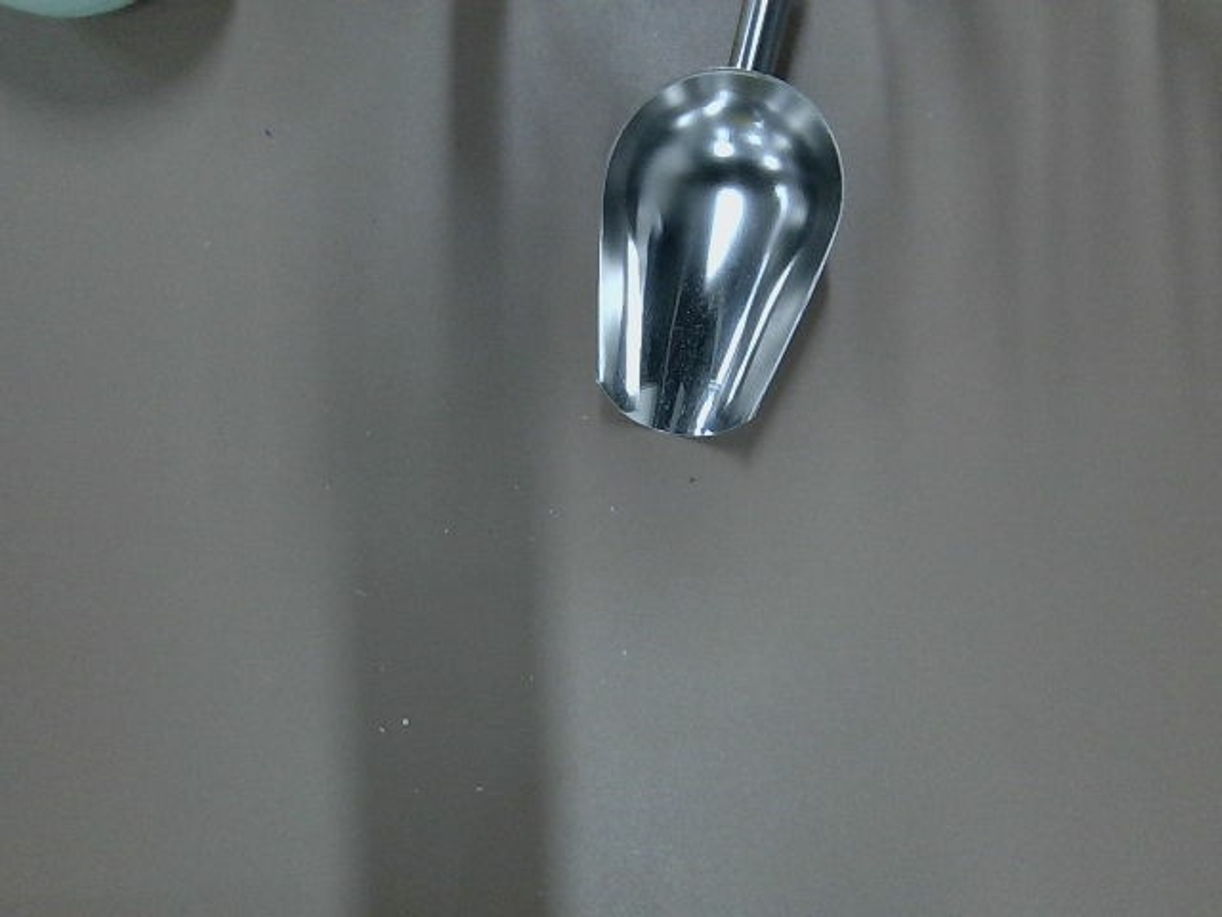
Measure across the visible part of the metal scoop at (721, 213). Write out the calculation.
Actual size ≈ 15.1 cm
Opposite edges: (710, 435), (729, 61)
Size in pixels = √((729 − 710)² + (435 − 61)²) = 374 px
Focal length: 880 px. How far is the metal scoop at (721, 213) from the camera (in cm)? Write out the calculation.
Distance from the camera = focal length × actual size ÷ size in pixels = 880 × 15.1 ÷ 374 = 35.5 cm
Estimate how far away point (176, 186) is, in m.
0.408
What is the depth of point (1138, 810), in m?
0.379
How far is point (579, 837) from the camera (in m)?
0.388
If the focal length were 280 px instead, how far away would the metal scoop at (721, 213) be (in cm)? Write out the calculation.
Distance from the camera = focal length × actual size ÷ size in pixels = 280 × 15.1 ÷ 374 = 11.3 cm
